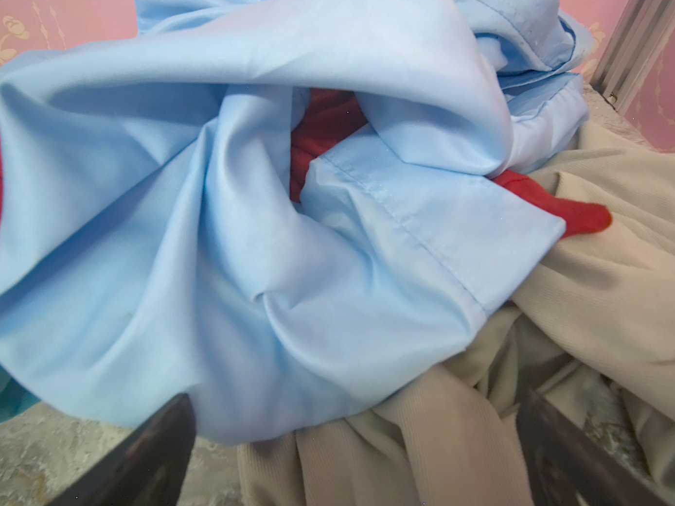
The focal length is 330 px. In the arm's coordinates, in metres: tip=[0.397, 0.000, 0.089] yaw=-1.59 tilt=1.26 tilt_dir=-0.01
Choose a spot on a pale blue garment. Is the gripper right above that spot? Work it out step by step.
Pale blue garment: pixel (167, 282)
Spot straight below the gripper: (353, 447)
Offset right in the image ~ -0.055 m
Offset up in the image ~ 0.028 m
Image right, in the arm's axes = (cos(yaw), sin(yaw)) = (cos(-1.59), sin(-1.59)) = (-0.019, -1.000)
Image up, in the arm's axes = (-sin(yaw), cos(yaw)) = (1.000, -0.019)
Move = offset right * image right + offset up * image up = -0.055 * (-0.019, -1.000) + 0.028 * (1.000, -0.019) = (0.029, 0.054) m
Target = tip + move = (0.397, 0.000) + (0.029, 0.054) = (0.426, 0.054) m
Distance to move = sqrt(0.029**2 + 0.054**2) = 0.061 m
Lined up (within 0.02 m)? 0.061 >= 0.02, so no
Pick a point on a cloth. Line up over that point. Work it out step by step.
Cloth: pixel (669, 302)
Spot straight below the gripper: (353, 447)
Offset right in the image ~ 0.116 m
Offset up in the image ~ 0.032 m
Image right, in the arm's axes = (cos(yaw), sin(yaw)) = (cos(-1.59), sin(-1.59)) = (-0.019, -1.000)
Image up, in the arm's axes = (-sin(yaw), cos(yaw)) = (1.000, -0.019)
Move = offset right * image right + offset up * image up = 0.116 * (-0.019, -1.000) + 0.032 * (1.000, -0.019) = (0.030, -0.117) m
Target = tip + move = (0.397, 0.000) + (0.030, -0.117) = (0.427, -0.117) m
Distance to move = sqrt(0.030**2 + (-0.117)**2) = 0.121 m
Lined up to begin with (within 0.02 m)? 0.121 >= 0.02, so no
